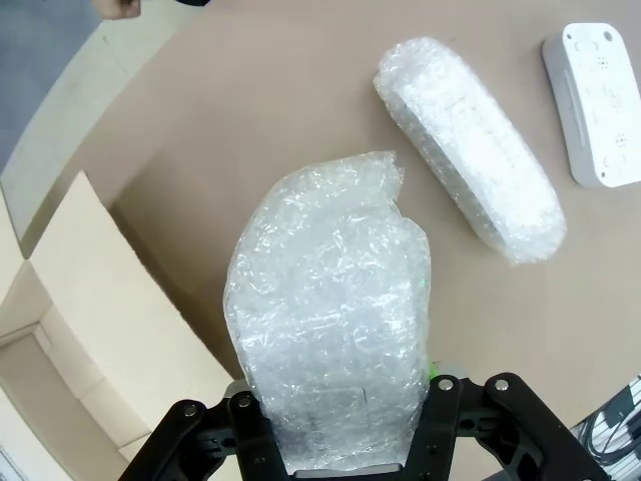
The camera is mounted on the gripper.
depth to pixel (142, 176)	33.4 cm
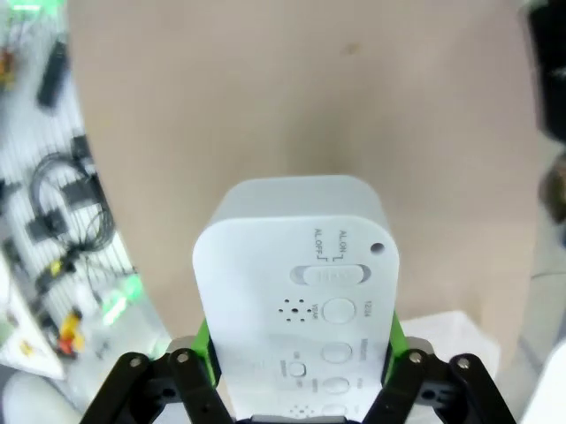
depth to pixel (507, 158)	33.4 cm
